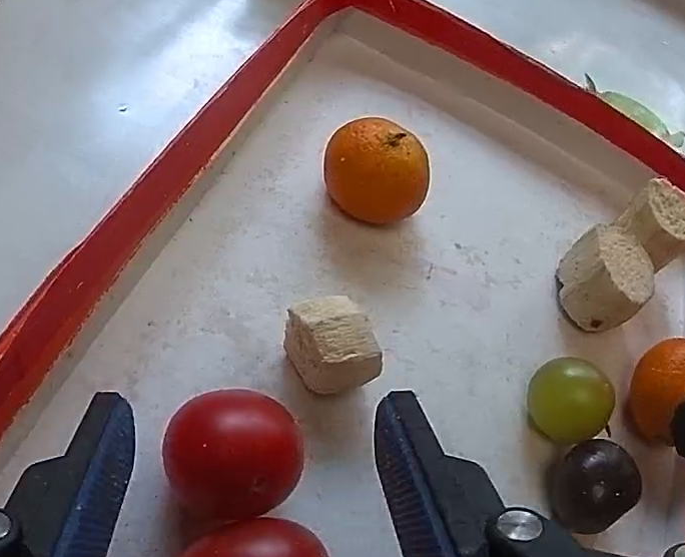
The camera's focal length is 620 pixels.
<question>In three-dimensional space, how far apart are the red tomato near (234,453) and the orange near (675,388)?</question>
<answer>14 centimeters</answer>
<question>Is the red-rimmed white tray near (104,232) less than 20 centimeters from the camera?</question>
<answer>Yes</answer>
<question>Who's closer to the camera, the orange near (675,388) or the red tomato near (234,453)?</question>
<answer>The red tomato</answer>
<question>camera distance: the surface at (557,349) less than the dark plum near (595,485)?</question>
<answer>No</answer>
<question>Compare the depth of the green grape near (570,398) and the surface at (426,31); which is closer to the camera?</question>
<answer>The green grape near (570,398)</answer>
